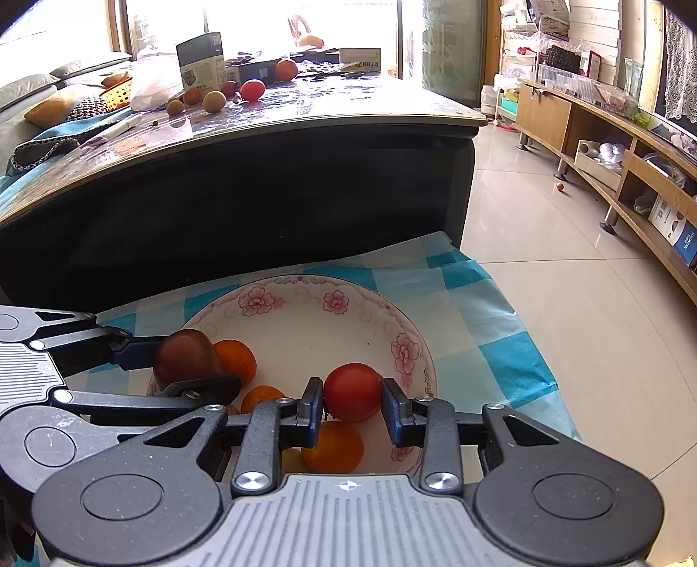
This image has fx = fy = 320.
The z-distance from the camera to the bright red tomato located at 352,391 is 13.1 cm.
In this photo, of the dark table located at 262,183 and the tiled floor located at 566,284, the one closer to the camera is the dark table.
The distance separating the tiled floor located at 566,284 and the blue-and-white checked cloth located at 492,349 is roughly 63.3 cm.
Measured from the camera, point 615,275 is 68.0 cm away.
